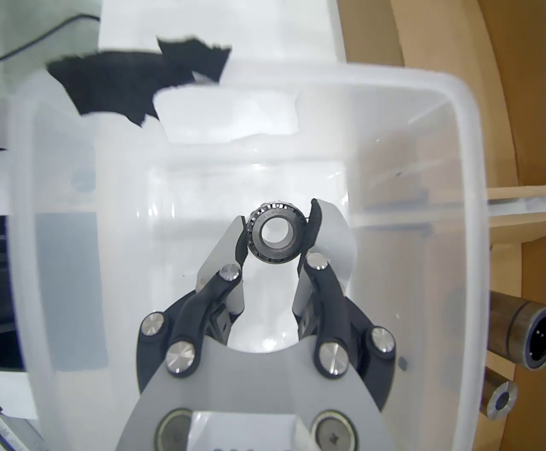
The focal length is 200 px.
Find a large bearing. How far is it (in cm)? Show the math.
Location: (283, 251)
Opposite edges: (269, 262), (281, 201)
Apparent span = √((281 - 269)² + (262 - 201)²) = 62 px
Real span ≈ 3.9 cm
Depth = focal length · real span / apparent span = 200 · 3.9 / 62 = 12.6 cm
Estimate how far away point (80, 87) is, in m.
0.075
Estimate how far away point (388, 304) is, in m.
0.141
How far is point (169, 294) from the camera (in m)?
0.161
